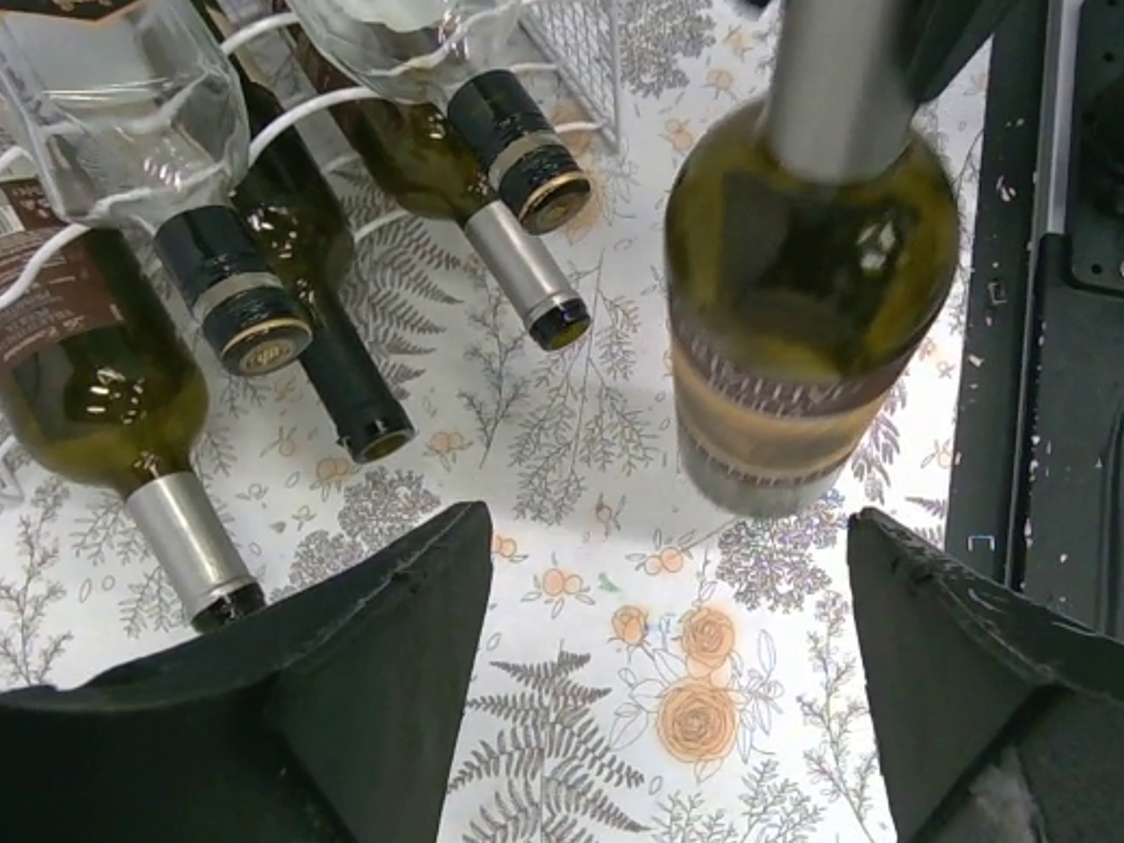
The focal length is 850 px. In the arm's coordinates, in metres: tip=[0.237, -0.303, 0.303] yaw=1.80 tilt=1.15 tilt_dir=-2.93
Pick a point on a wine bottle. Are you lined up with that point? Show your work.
Wine bottle: pixel (299, 225)
Going straight down, the gripper lands at: (646, 614)
Offset right in the picture ~ -0.157 m
Offset up in the picture ~ 0.160 m
Picture right, in the arm's axes = (cos(yaw), sin(yaw)) = (cos(1.80), sin(1.80)) = (-0.227, 0.974)
Picture up, in the arm's axes = (-sin(yaw), cos(yaw)) = (-0.974, -0.227)
Move = offset right * picture right + offset up * picture up = -0.157 * (-0.227, 0.974) + 0.160 * (-0.974, -0.227) = (-0.120, -0.189) m
Target = tip + move = (0.237, -0.303) + (-0.120, -0.189) = (0.117, -0.492) m
Length of the move = sqrt((-0.120)**2 + (-0.189)**2) = 0.224 m
Lined up (within 0.02 m)? 0.224 >= 0.02, so no
